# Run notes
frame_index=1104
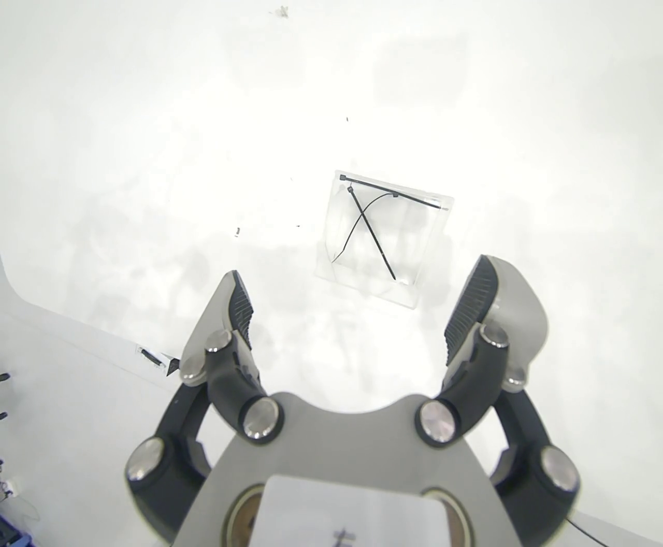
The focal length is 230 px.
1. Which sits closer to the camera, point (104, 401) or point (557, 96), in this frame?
Point (557, 96)
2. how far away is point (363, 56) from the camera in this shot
Approximately 19.2 cm
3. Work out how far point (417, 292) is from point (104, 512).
Approximately 391.1 cm
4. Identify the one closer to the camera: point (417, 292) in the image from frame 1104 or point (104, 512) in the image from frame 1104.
Point (417, 292) in the image from frame 1104
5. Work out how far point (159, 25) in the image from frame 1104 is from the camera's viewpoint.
Approximately 23.2 cm
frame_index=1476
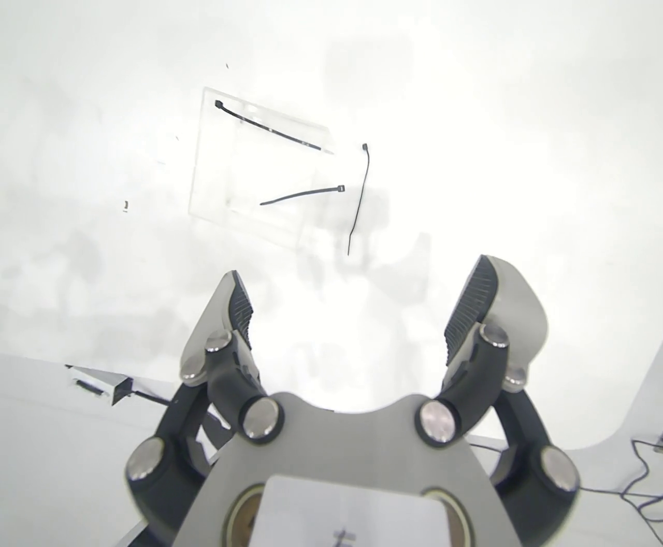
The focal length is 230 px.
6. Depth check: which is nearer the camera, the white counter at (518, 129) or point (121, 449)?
The white counter at (518, 129)
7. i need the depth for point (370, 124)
Approximately 19.0 cm
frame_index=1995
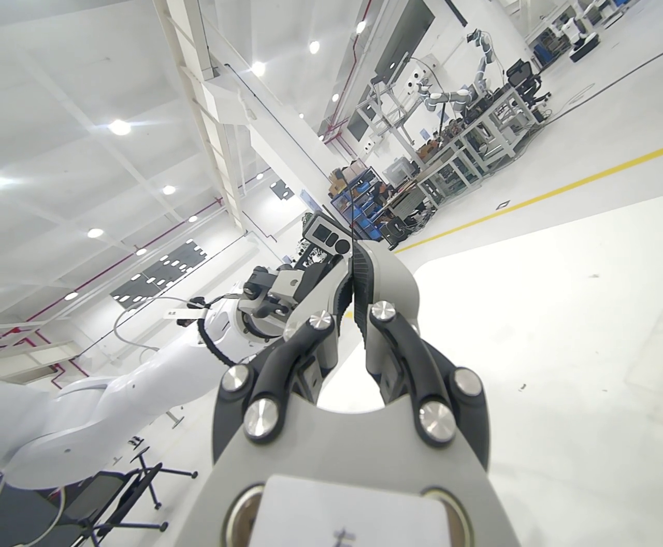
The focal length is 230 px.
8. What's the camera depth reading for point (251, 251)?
Approximately 713.0 cm
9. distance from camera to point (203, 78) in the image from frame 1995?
Approximately 414.5 cm
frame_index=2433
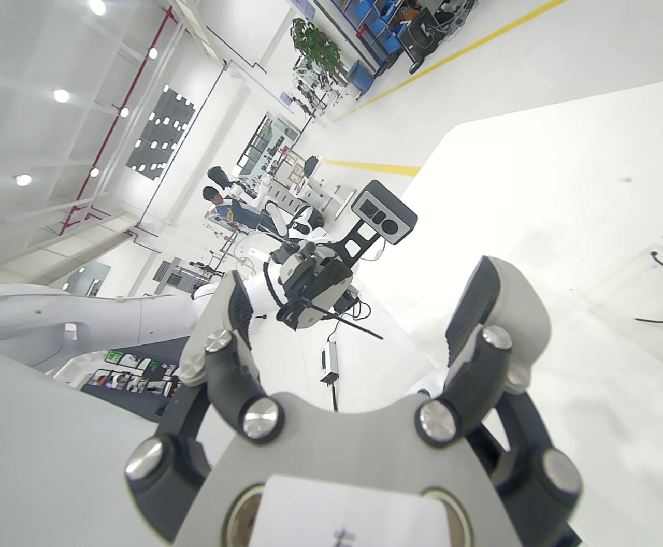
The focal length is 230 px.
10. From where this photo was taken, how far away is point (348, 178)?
Approximately 338.8 cm
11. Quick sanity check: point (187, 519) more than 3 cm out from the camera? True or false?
True
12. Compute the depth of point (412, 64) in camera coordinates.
Approximately 341.9 cm
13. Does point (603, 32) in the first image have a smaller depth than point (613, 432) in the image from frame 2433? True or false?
True
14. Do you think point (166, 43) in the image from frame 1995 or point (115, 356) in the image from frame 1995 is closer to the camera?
Point (166, 43) in the image from frame 1995
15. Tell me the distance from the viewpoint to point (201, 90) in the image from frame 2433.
Approximately 578.4 cm
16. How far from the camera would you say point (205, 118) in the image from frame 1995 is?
Approximately 496.6 cm
